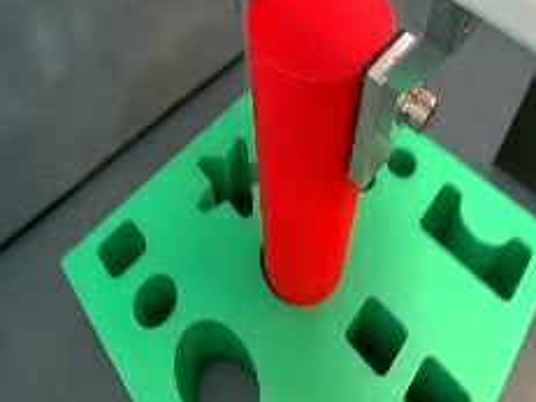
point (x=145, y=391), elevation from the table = 49 millimetres
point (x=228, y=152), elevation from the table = 48 millimetres
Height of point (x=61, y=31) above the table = 73 millimetres
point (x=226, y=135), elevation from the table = 49 millimetres
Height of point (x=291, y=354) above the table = 50 millimetres
